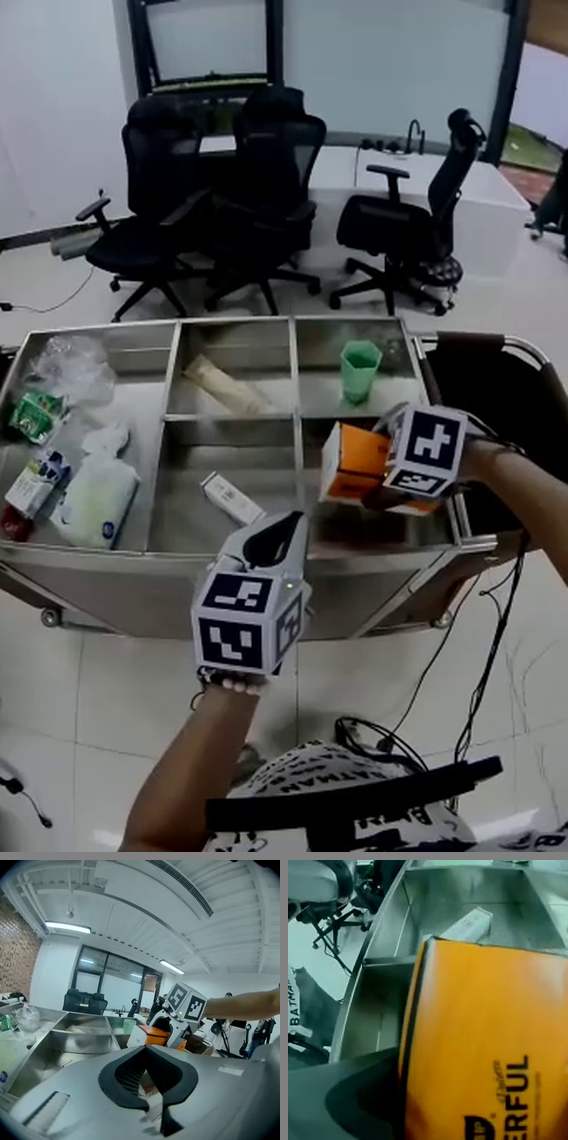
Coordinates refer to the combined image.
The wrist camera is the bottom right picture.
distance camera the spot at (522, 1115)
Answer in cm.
7.0

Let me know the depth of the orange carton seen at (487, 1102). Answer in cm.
7.6

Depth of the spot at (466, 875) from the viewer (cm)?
25.7

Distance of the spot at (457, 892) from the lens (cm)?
29.3

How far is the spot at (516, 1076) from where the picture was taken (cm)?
7.3

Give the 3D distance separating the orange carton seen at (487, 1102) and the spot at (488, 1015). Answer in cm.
4.2

